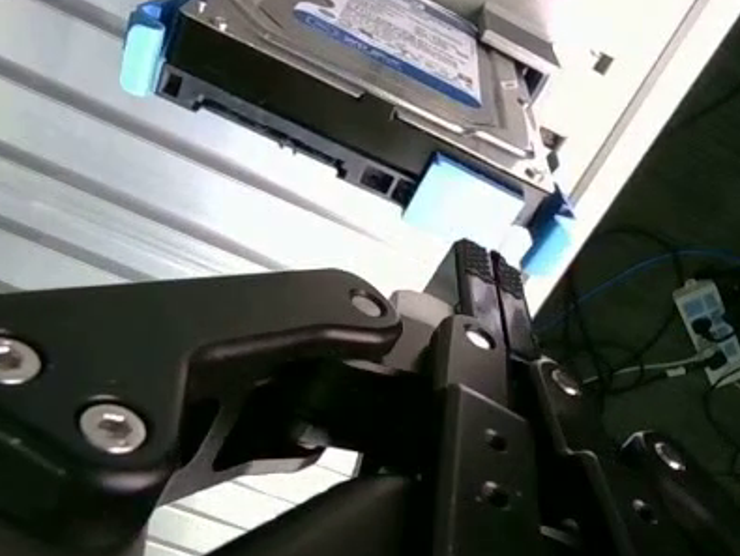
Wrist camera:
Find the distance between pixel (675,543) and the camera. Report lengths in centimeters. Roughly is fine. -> 9 cm.
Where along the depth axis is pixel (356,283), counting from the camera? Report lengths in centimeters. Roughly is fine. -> 12 cm.
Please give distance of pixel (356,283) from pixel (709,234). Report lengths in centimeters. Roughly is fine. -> 126 cm.
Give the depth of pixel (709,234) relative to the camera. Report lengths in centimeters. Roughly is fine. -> 124 cm.
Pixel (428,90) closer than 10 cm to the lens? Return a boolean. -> False
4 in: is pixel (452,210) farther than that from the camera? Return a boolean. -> True
